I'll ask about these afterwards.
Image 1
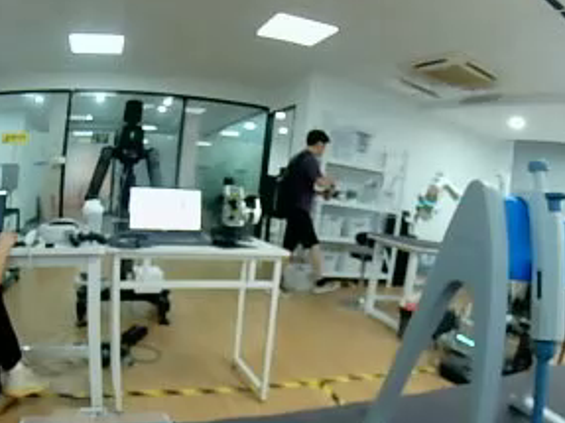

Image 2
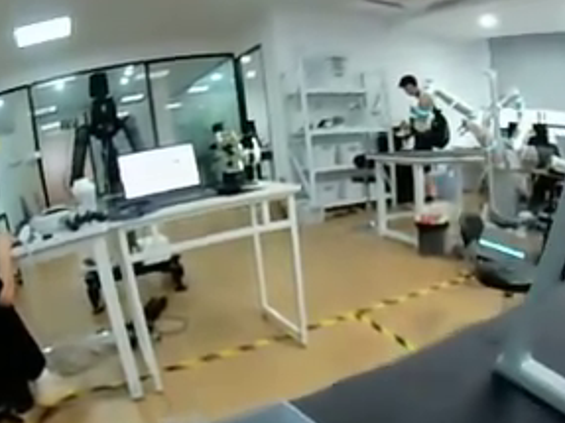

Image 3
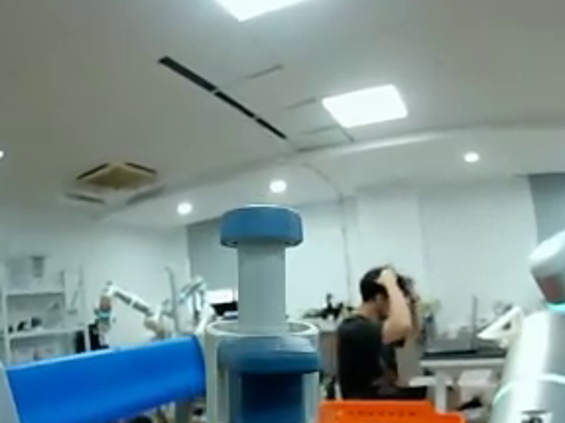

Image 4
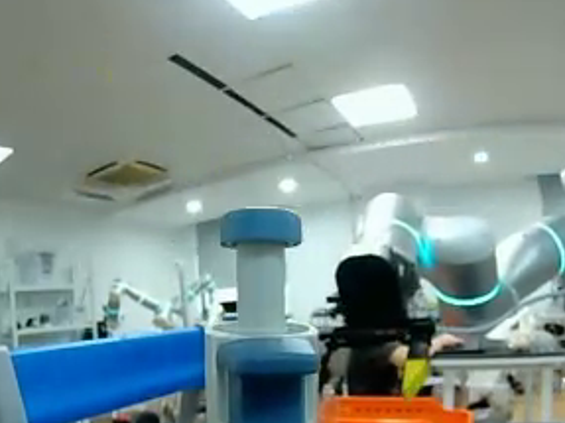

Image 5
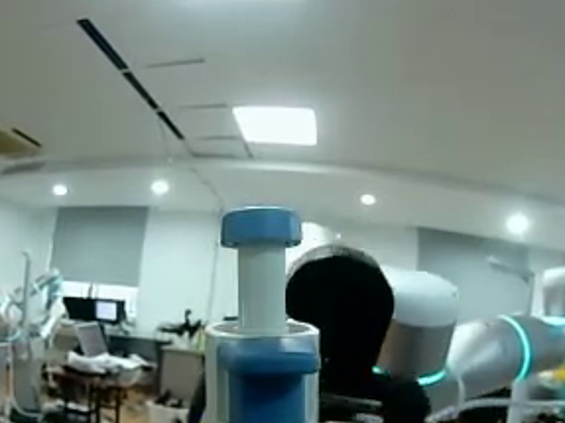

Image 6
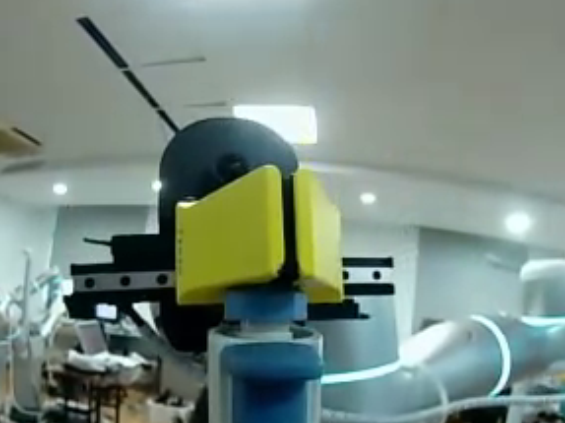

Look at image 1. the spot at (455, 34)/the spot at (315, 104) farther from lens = the spot at (315, 104)
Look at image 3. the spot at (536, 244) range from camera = 4.80 metres
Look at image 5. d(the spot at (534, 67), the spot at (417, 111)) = 0.96 metres
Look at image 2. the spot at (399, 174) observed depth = 5.12 metres
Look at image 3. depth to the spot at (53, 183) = 4.16 metres
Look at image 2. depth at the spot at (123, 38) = 4.89 metres
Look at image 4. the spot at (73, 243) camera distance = 4.93 metres
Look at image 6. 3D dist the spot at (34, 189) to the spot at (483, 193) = 5.33 metres
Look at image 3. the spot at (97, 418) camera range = 0.30 metres
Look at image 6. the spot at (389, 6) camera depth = 1.86 metres
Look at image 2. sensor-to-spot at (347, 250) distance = 3.34 metres
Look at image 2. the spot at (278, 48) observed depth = 4.64 metres
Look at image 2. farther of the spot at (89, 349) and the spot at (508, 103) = the spot at (508, 103)
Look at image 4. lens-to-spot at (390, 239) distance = 0.54 metres
